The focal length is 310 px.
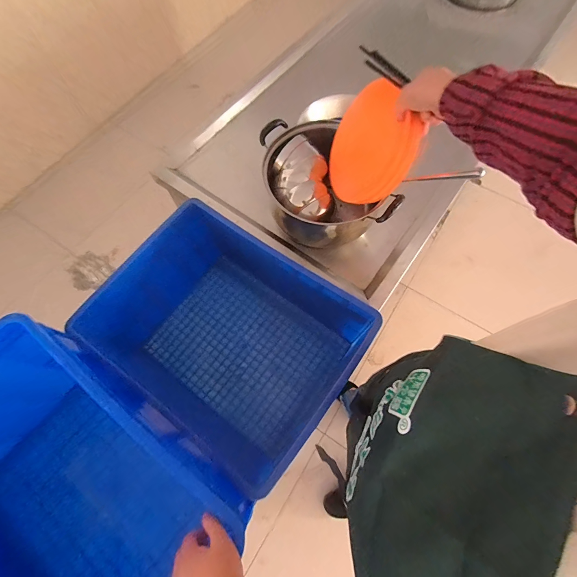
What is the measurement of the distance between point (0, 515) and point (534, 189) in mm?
1205

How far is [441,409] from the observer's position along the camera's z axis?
9.92 inches

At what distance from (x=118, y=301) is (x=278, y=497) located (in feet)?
3.270

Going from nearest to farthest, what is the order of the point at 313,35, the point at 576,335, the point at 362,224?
the point at 576,335, the point at 362,224, the point at 313,35

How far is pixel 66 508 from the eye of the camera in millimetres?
768

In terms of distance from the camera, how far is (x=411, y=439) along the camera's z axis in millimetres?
263

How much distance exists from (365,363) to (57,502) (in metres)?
1.168

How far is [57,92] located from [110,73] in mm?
358

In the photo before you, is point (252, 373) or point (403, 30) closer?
point (252, 373)

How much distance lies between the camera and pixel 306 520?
121.7cm

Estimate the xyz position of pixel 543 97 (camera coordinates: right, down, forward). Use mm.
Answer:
(267, -200, 323)

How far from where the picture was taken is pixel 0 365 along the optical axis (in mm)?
734

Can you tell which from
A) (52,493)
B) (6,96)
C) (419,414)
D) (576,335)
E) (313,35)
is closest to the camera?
(576,335)

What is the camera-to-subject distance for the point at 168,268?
2.991 ft

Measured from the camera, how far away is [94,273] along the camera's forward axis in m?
1.682

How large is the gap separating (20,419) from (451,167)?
129.2 centimetres

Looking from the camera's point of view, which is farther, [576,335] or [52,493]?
[52,493]

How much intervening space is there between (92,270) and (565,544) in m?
1.952

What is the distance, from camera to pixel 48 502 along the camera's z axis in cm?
77.2

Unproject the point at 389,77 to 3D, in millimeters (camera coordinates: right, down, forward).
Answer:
(169, -353, 515)

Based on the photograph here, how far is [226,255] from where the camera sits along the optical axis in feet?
3.146

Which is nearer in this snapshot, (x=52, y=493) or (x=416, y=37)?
(x=52, y=493)

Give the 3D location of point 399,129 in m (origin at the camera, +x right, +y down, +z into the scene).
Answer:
(0.192, -0.275, 0.533)
